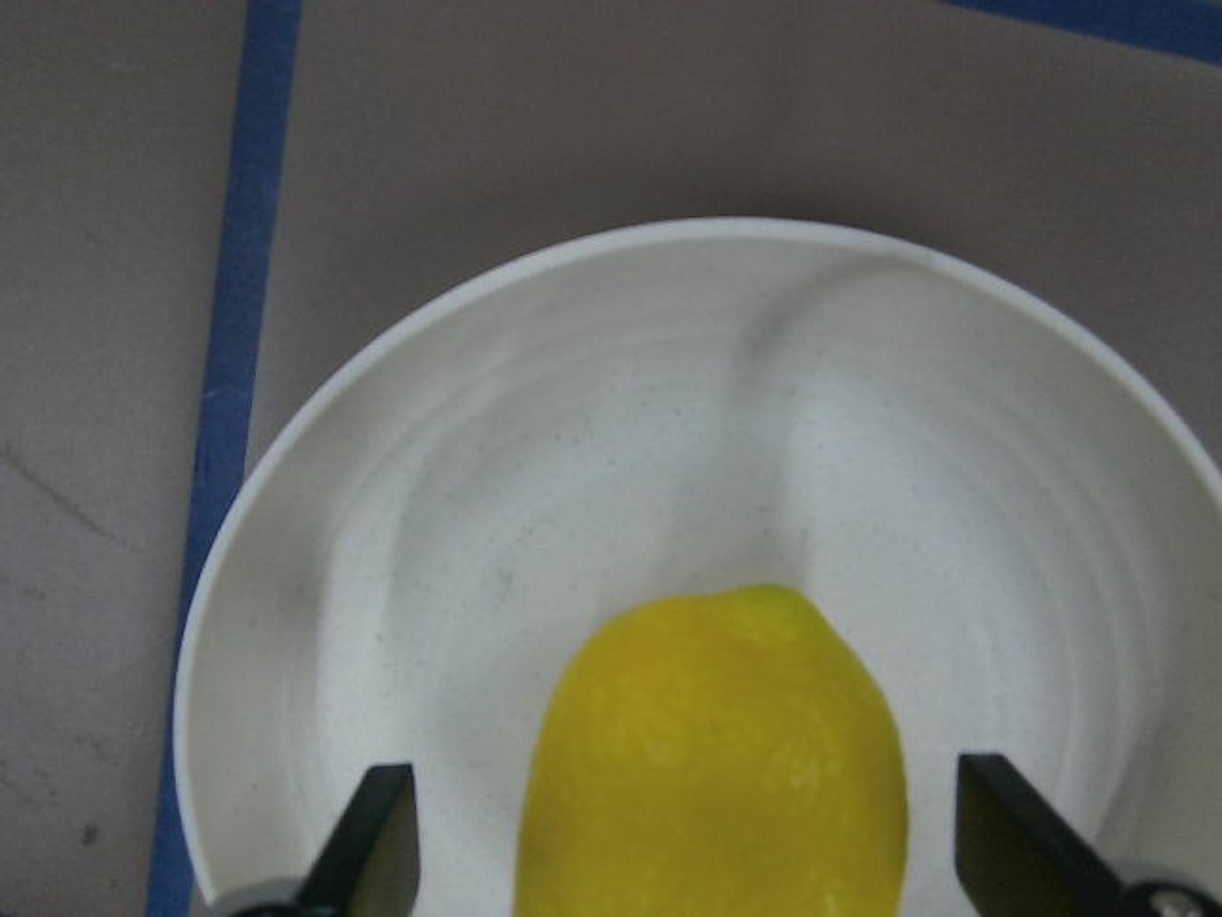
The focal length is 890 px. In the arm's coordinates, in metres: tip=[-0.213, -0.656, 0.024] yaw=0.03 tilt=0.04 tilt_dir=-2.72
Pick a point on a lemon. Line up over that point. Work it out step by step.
Lemon: at (718, 765)
Where the gripper would land: (680, 778)
Error right in the image ≈ 0.005 m
Error up in the image ≈ 0.018 m
Image right, in the arm's axes = (cos(yaw), sin(yaw)) = (cos(0.03), sin(0.03)) = (1.000, 0.030)
Image up, in the arm's axes = (-sin(yaw), cos(yaw)) = (-0.030, 1.000)
Move = error right × image right + error up × image up = 0.005 × (1.000, 0.030) + 0.018 × (-0.030, 1.000) = (0.004, 0.018) m
Goal = tip + move = (-0.213, -0.656) + (0.004, 0.018) = (-0.209, -0.638) m
Distance to move = √(0.004² + 0.018²) = 0.018 m
Already lined up (within 0.02 m)? 0.018 < 0.02, so yes
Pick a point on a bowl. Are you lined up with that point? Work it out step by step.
Bowl: at (690, 405)
Where the gripper would land: (680, 778)
Error right in the image ≈ 0.003 m
Error up in the image ≈ 0.066 m
Image right, in the arm's axes = (cos(yaw), sin(yaw)) = (cos(0.03), sin(0.03)) = (1.000, 0.030)
Image up, in the arm's axes = (-sin(yaw), cos(yaw)) = (-0.030, 1.000)
Move = error right × image right + error up × image up = 0.003 × (1.000, 0.030) + 0.066 × (-0.030, 1.000) = (0.001, 0.066) m
Goal = tip + move = (-0.213, -0.656) + (0.001, 0.066) = (-0.212, -0.590) m
Distance to move = √(0.001² + 0.066²) = 0.066 m
Lined up (within 0.02 m)? 0.066 ≥ 0.02, so no
